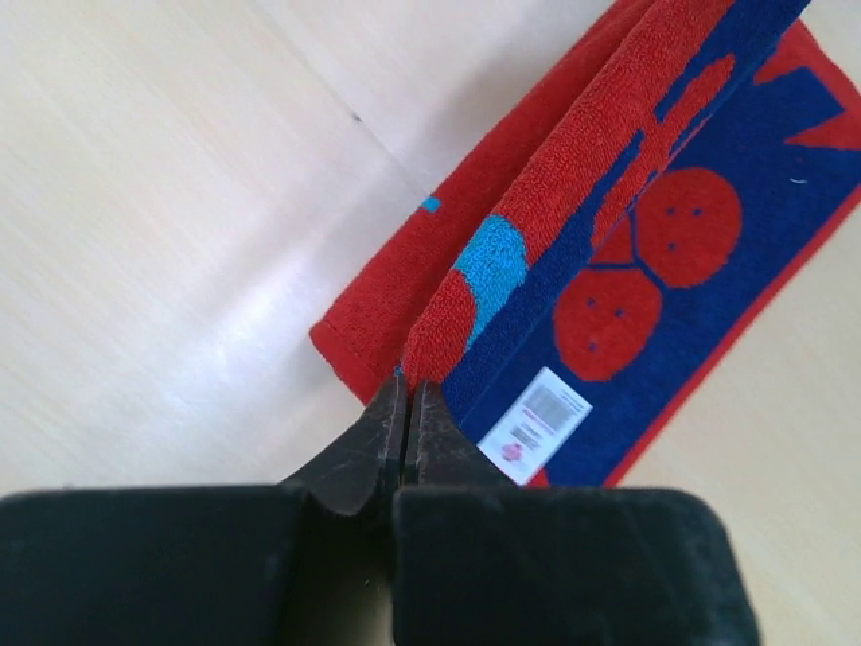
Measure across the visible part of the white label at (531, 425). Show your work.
True span ≈ 3.0 cm
Edge pixels: (510, 407), (557, 447)
Span in pixels = √((557 - 510)² + (447 - 407)²) = 62 px
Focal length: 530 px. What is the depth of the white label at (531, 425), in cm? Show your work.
Depth = focal length × true span / span in pixels = 530 × 3.0 / 62 = 25.6 cm
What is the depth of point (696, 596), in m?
0.029
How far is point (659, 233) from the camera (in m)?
0.241
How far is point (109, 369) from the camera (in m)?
0.217
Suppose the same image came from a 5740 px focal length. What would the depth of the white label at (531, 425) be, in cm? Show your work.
Depth = focal length × true span / span in pixels = 5740 × 3.0 / 62 = 277.7 cm
